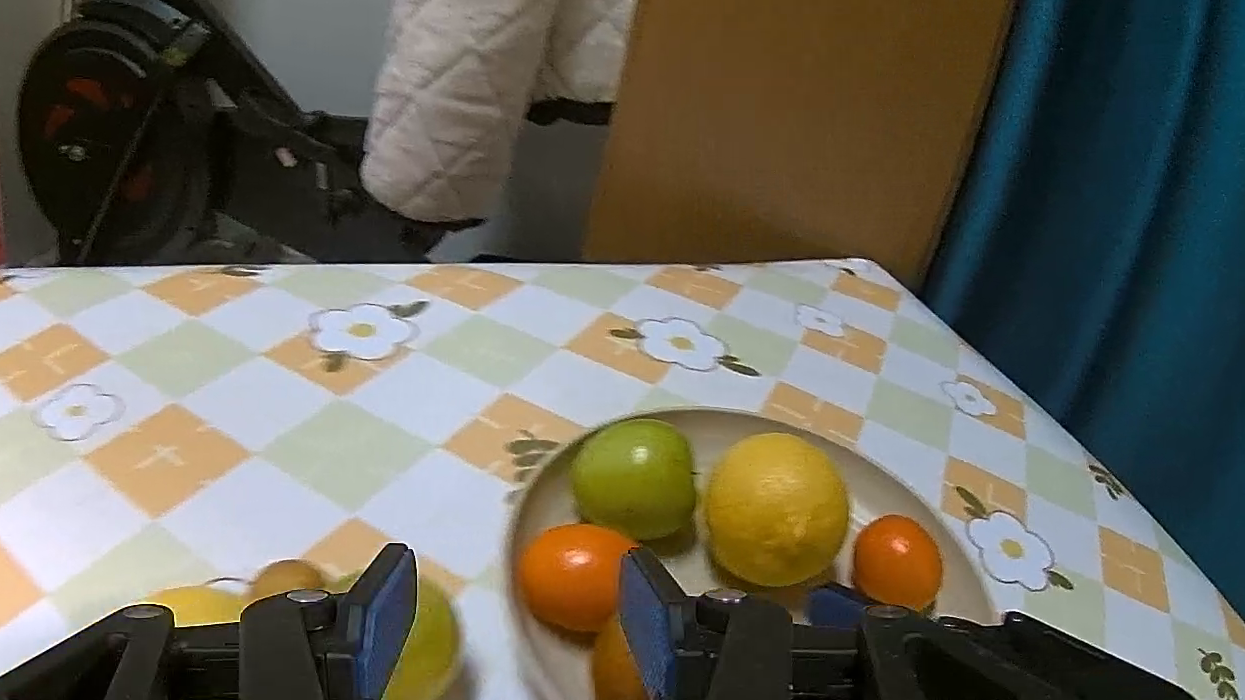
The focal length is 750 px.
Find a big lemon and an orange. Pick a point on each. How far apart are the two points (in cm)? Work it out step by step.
Big lemon: at (772, 502), depth ~ 24.5 cm
Orange: at (567, 574), depth ~ 23.3 cm
Difference across the image ~ 7.4 cm
Depth difference = 24.5 - 23.3 = 1.2 cm
Total distance = sqrt(difference across the image**2 + depth difference**2) = sqrt(7.4**2 + 1.2**2) = 7.5 cm
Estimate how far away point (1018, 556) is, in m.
0.31
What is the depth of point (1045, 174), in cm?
49.5
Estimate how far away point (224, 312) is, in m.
0.39
